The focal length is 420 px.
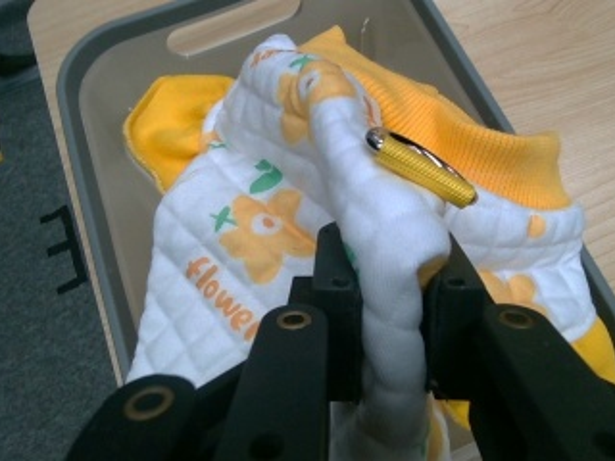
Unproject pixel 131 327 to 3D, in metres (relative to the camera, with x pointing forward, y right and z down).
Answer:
(0.185, -0.075, 0.042)

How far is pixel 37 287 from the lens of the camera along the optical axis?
3.056 ft

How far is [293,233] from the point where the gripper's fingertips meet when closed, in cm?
2.3

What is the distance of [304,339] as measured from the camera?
0.220 feet

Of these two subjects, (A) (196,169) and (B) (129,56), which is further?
(B) (129,56)

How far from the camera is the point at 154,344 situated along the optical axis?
4.26 inches

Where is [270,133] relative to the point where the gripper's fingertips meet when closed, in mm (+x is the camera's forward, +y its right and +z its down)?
(7, -29, -35)

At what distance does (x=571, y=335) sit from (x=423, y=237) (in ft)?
0.24

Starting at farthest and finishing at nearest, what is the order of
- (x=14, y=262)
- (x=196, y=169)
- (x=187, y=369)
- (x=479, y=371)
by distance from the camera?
(x=14, y=262) > (x=196, y=169) > (x=187, y=369) > (x=479, y=371)

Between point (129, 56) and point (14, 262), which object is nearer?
point (129, 56)

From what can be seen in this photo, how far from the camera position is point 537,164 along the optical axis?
4.26 inches

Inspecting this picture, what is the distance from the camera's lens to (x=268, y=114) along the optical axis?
0.384 ft

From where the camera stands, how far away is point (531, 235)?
0.11 m

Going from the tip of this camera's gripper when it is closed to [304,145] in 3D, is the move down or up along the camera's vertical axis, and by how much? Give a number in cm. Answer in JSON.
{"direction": "up", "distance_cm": 2.9}

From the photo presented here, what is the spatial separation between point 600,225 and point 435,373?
0.778 ft

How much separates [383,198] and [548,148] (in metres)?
0.06

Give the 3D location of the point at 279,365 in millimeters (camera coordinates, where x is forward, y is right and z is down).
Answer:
(61, -4, 20)

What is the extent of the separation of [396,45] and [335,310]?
0.23 meters

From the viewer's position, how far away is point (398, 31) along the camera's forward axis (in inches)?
9.72

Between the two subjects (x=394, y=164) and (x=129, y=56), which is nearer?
(x=394, y=164)

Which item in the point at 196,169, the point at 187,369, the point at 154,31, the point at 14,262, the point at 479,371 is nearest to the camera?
the point at 479,371

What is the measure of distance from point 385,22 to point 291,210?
0.20m

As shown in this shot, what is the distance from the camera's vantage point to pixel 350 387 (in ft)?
0.27

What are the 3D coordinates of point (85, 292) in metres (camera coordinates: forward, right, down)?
(0.912, -0.466, 0.132)

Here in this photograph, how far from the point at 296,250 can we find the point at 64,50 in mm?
334

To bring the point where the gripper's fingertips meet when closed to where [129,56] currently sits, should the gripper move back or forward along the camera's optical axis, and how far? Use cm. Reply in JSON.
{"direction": "forward", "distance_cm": 13.0}

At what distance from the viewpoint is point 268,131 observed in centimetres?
12.0
